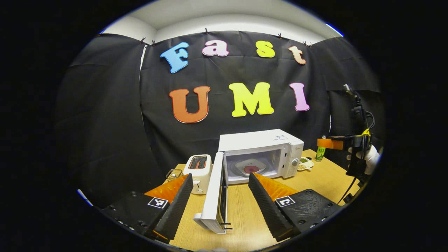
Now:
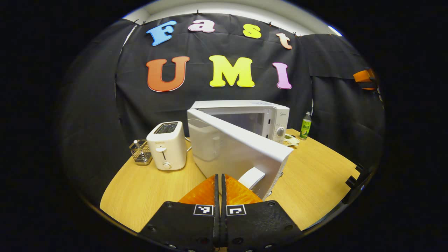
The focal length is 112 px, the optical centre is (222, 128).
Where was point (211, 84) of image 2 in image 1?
[233, 114]
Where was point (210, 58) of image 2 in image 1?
[229, 86]
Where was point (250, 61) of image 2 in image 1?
[268, 85]
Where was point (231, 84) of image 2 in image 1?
[251, 112]
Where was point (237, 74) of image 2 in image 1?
[257, 101]
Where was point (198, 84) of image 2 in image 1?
[221, 114]
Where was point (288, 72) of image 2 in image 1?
[305, 91]
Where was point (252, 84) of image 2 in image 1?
[272, 111]
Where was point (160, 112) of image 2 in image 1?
[189, 142]
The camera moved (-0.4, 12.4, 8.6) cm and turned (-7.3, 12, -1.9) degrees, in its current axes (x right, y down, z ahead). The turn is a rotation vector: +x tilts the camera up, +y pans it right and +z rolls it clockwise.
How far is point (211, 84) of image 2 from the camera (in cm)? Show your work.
Match in image 1: (233, 114)
Lens distortion: too large to triangulate
Estimated depth ~ 74.7 cm
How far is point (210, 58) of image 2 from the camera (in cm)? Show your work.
Match in image 1: (229, 86)
Lens distortion: too large to triangulate
Estimated depth ~ 68.1 cm
